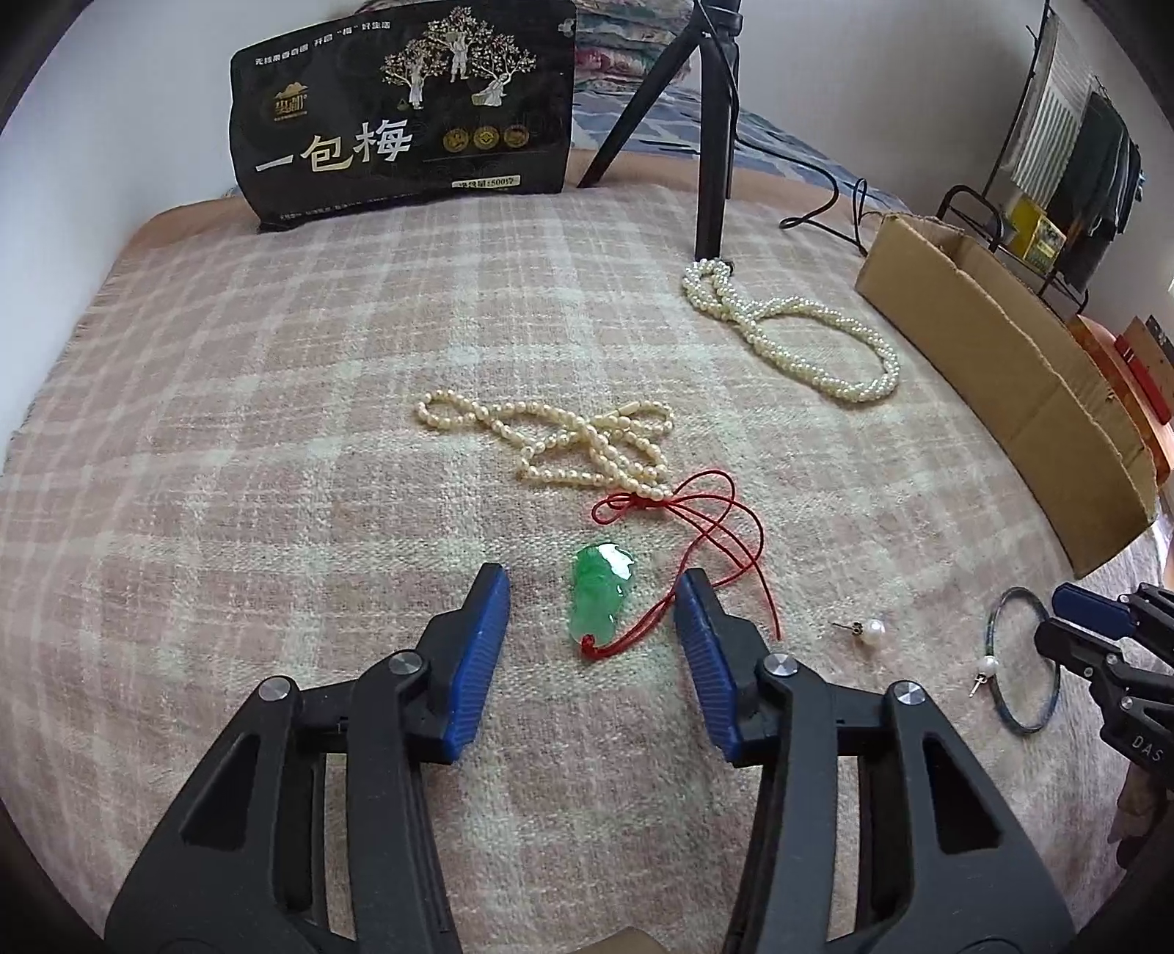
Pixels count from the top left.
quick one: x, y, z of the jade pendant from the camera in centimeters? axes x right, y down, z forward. [0.3, 3.5, 12.0]
